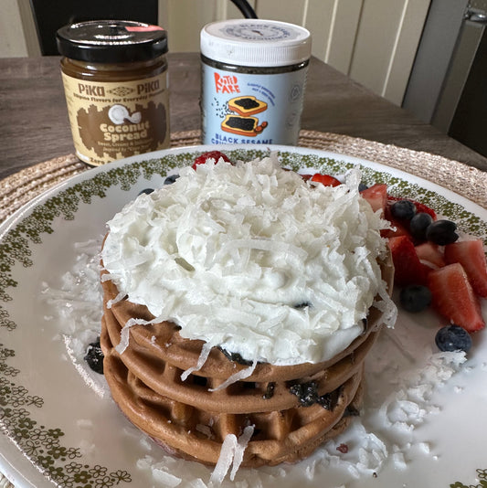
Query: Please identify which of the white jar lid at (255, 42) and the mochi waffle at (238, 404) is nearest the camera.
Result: The mochi waffle.
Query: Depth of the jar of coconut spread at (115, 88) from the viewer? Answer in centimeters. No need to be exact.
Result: Around 45 centimeters.
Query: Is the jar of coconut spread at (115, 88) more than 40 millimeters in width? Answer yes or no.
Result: Yes.
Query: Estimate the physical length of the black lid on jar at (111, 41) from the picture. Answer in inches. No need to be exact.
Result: Around 3 inches.
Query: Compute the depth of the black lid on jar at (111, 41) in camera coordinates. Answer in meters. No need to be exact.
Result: Around 0.45 meters.
